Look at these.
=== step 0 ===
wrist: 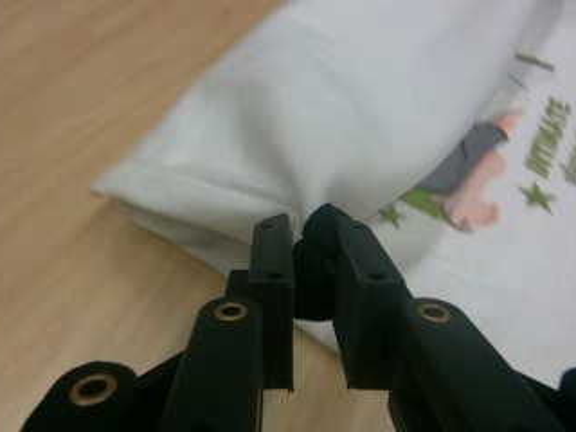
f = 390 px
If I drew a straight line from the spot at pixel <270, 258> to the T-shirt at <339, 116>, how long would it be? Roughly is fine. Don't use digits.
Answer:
Eight centimetres.
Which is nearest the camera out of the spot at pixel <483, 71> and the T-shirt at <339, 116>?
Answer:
The T-shirt at <339, 116>.
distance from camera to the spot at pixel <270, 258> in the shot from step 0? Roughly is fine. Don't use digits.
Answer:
Eight centimetres.
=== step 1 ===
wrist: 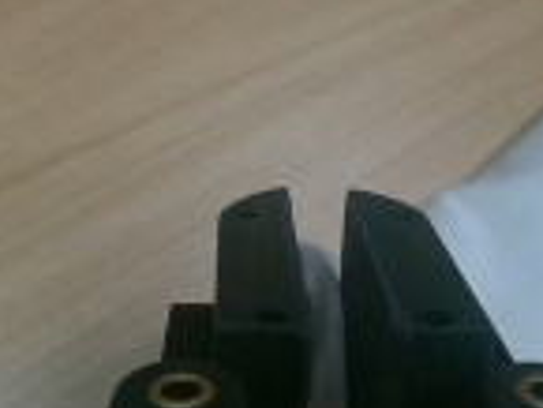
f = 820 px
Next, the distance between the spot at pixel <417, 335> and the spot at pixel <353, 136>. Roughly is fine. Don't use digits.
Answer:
Ten centimetres.
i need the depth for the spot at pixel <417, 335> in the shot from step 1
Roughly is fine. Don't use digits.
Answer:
Seven centimetres.
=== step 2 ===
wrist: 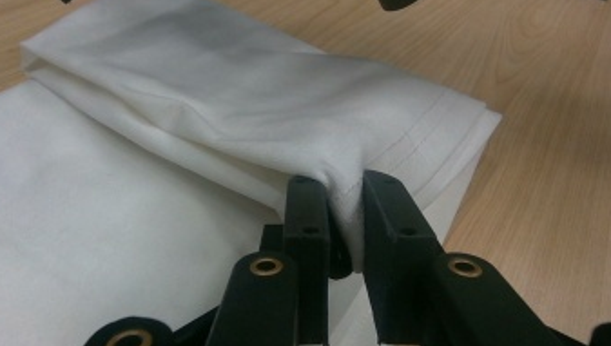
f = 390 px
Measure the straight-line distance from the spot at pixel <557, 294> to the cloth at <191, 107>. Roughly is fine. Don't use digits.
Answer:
Fifteen centimetres.
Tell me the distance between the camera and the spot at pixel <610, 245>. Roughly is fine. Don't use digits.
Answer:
Seventeen centimetres.
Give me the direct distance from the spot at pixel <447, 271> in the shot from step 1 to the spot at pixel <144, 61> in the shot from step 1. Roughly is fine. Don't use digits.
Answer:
Eleven centimetres.
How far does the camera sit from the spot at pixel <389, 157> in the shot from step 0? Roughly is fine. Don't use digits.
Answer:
Fourteen centimetres.
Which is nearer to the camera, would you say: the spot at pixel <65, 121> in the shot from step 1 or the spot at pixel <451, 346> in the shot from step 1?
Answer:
The spot at pixel <451, 346> in the shot from step 1.
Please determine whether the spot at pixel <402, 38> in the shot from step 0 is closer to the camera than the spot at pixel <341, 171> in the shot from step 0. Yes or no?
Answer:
No.
